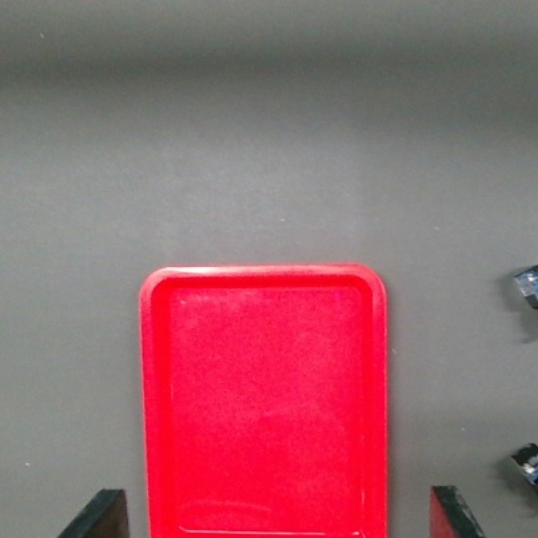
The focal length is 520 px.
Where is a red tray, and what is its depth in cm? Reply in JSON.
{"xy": [266, 357], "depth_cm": 58.1}
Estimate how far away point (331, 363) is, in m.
0.577
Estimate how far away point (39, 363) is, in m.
0.599
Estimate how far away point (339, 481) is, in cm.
58.7
